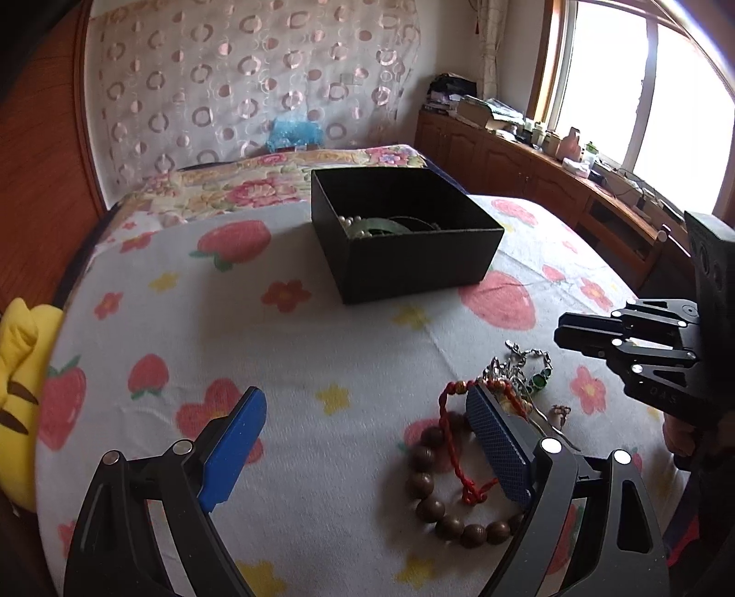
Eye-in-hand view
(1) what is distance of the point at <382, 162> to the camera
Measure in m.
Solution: 1.226 meters
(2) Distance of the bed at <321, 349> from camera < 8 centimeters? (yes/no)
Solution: no
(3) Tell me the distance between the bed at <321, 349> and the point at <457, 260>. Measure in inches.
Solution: 4.7 inches
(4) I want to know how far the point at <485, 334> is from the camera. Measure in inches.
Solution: 7.8 inches
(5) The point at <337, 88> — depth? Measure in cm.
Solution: 152.5 centimeters
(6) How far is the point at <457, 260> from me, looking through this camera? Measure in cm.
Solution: 20.3 centimeters
